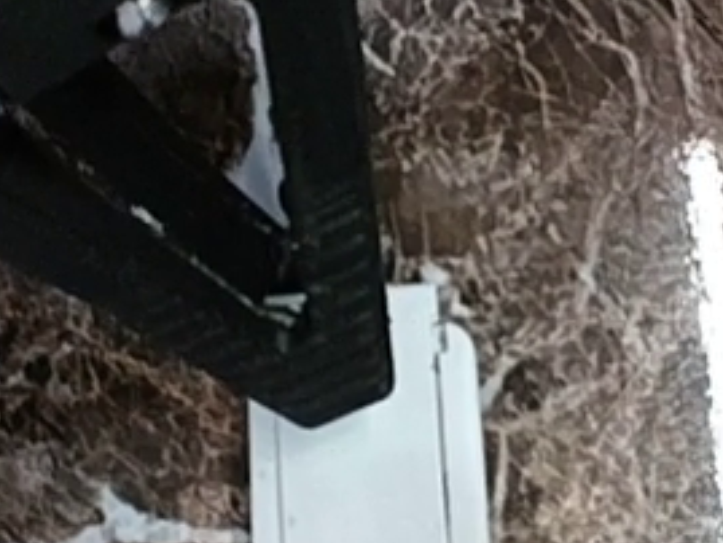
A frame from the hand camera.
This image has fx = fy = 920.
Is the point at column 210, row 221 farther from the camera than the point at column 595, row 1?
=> Nope.
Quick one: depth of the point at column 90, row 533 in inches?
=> ~6.2in.
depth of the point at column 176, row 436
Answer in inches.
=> ~6.4in.
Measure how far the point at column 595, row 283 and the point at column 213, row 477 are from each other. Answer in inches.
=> ~3.0in.
